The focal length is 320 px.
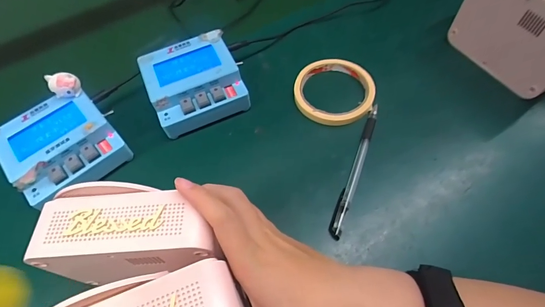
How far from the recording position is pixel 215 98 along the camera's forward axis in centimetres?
35.2

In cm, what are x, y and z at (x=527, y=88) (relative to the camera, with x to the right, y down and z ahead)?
(27.6, -7.1, 34.6)

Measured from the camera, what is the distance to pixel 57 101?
34.5cm

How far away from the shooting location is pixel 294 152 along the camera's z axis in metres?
0.349

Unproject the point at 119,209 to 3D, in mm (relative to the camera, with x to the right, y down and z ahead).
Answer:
(-105, 39, 220)

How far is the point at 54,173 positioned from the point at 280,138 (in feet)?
0.755

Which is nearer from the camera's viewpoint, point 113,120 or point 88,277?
point 88,277

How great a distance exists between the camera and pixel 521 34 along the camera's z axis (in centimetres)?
33.3

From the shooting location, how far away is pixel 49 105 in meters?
0.343

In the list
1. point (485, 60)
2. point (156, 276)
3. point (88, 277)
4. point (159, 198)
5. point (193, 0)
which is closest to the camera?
point (156, 276)

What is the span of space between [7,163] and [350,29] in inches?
16.70

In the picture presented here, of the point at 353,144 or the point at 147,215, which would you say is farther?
the point at 353,144

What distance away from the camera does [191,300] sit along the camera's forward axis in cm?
18.7

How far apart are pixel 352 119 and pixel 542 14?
0.667 feet

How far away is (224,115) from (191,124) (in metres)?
0.038

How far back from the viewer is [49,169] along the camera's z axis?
0.312 metres

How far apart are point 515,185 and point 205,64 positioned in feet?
2.169

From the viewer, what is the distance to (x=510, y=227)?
2.176 feet

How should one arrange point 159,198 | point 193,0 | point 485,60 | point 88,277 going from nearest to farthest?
point 159,198 < point 88,277 < point 485,60 < point 193,0

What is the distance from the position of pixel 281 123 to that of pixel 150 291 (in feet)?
0.748

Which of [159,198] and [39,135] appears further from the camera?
[39,135]

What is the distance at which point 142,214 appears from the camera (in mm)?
216

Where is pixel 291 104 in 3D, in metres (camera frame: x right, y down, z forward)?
(0.023, -0.058, 0.380)
